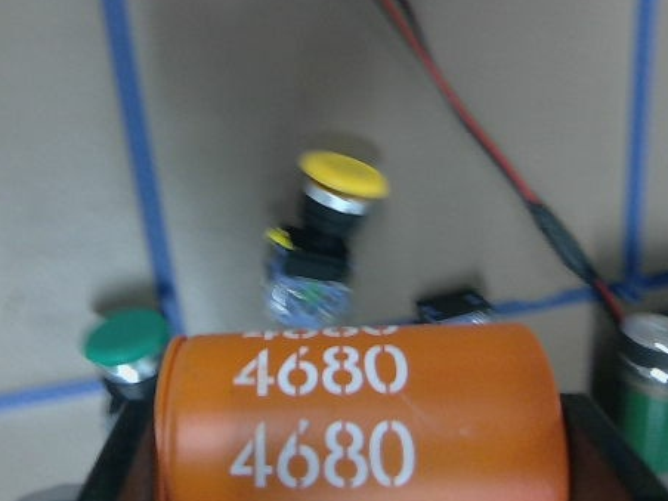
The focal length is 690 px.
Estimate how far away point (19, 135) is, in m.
0.297
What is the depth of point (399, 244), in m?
0.342
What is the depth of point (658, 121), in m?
0.344
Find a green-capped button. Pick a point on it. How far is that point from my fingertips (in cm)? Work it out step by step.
Where the fingertips would meet: pixel (351, 416), depth ≈ 16.0 cm
Green-capped button: pixel (135, 334), depth ≈ 30.7 cm
Forward = object depth - fingertip depth = 30.7 - 16.0 = 14.7 cm
Right of the fingertips ≈ -8.5 cm
Down from the fingertips ≈ 1.6 cm
Total distance = √(forward² + right² + down²) = √(14.7² + (-8.5)² + 1.6²) = 17.1 cm
